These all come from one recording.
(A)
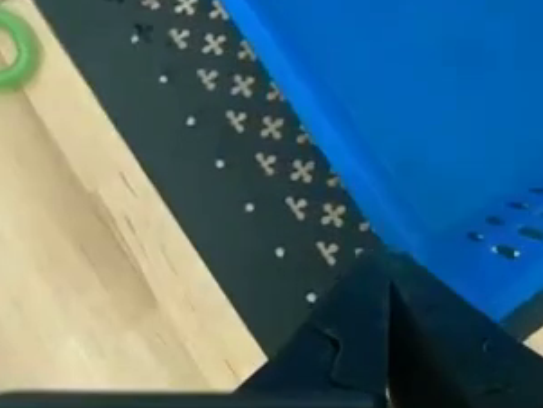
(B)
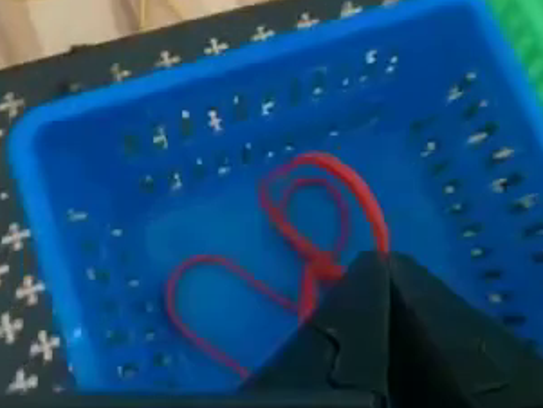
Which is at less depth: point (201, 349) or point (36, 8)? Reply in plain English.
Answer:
point (201, 349)
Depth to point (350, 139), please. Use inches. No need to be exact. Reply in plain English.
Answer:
About 7 in from the camera.
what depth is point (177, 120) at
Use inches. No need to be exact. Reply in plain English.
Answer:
That's 6 in.
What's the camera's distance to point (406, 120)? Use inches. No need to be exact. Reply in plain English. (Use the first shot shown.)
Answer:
The camera is 6 in from point (406, 120).
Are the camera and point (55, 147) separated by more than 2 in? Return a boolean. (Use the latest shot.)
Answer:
true
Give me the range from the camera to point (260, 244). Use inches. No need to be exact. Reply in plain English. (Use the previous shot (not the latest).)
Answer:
The depth is 7 in.
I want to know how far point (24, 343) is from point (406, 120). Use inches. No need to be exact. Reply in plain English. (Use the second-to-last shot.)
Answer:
~10 in
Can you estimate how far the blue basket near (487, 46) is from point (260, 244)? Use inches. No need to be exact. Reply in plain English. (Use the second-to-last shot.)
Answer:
The distance is about 3 in.
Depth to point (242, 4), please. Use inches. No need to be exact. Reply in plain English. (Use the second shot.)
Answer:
Depth: 14 in.
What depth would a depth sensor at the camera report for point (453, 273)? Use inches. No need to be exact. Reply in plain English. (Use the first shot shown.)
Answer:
The camera is 5 in from point (453, 273).
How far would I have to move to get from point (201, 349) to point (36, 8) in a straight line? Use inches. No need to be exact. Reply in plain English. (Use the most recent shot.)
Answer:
~10 in
